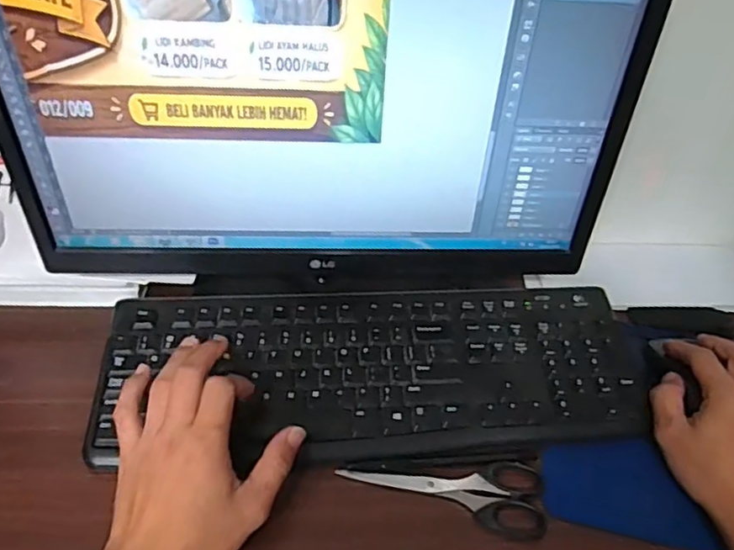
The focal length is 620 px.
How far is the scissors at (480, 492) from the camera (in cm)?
46.4
